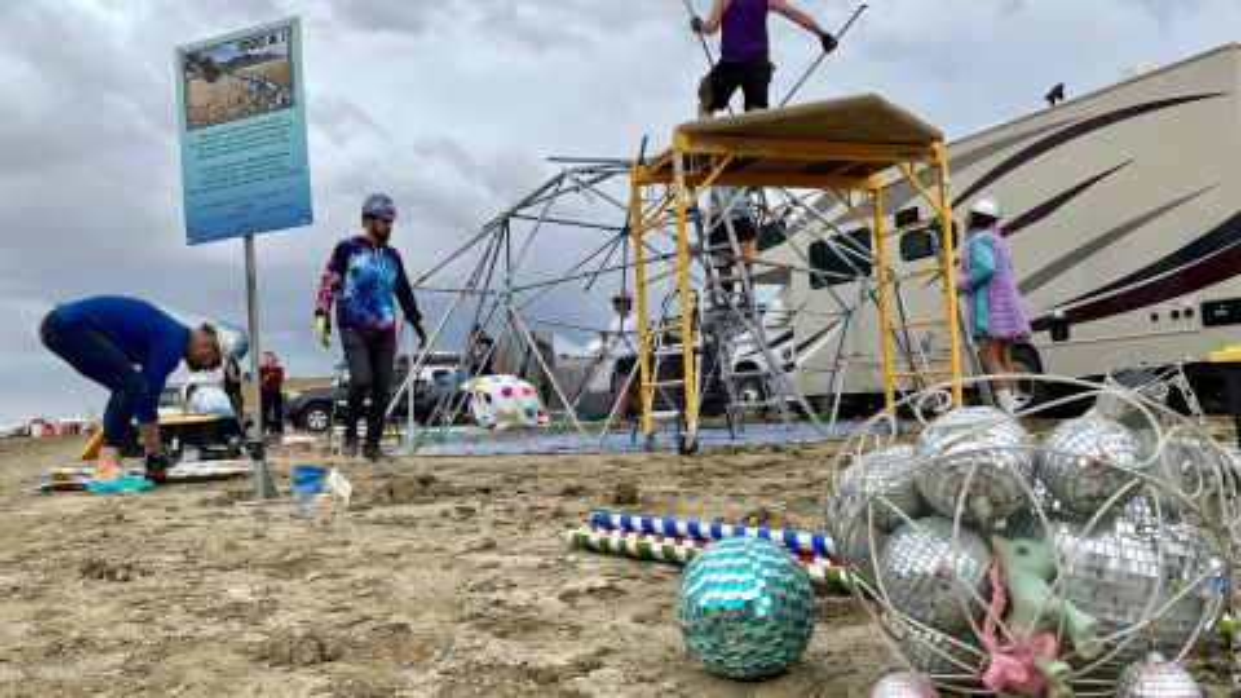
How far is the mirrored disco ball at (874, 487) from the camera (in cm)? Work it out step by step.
Edges: (835, 500), (923, 500)
True size: about 14.4 cm
Size in pixels = 923 - 835 = 88 px
Focal length: about 1030 px
Distance = focal length * true size / size in pixels = 1030 * 14.4 / 88 = 168.5 cm
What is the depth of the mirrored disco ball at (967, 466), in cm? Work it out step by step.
Edges: (982, 406), (982, 527)
True size: about 17.9 cm
Size in pixels = 527 - 406 = 121 px
Distance = focal length * true size / size in pixels = 1030 * 17.9 / 121 = 152.4 cm
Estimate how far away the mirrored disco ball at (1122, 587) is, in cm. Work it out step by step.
Edges: (1137, 497), (1171, 657)
True size: about 23.6 cm
Size in pixels = sqrt((1171 - 1137)^2 + (657 - 497)^2) = 164 px
Distance = focal length * true size / size in pixels = 1030 * 23.6 / 164 = 148.2 cm
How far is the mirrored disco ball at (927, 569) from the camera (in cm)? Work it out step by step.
Edges: (936, 516), (936, 629)
True size: about 16.8 cm
Size in pixels = 629 - 516 = 113 px
Distance = focal length * true size / size in pixels = 1030 * 16.8 / 113 = 153.1 cm
